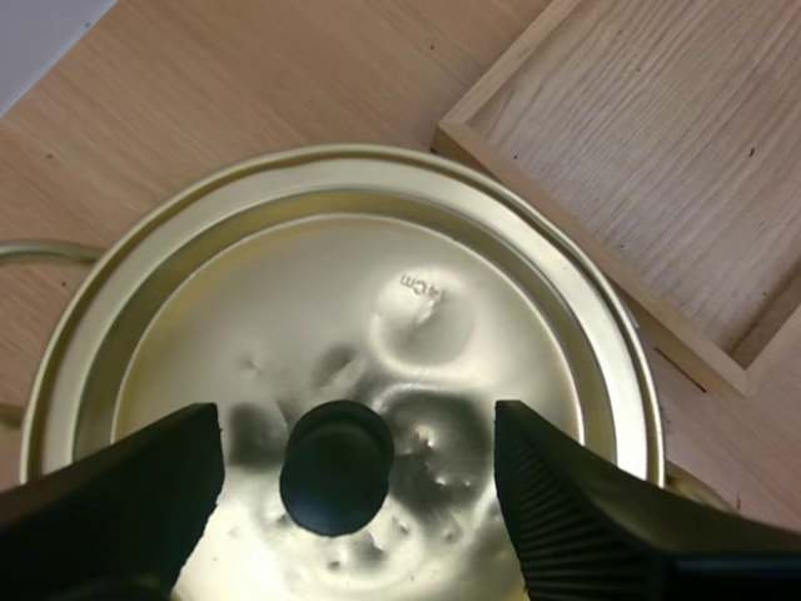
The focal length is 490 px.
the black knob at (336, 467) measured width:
2.3cm.
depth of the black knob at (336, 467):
10.1cm.
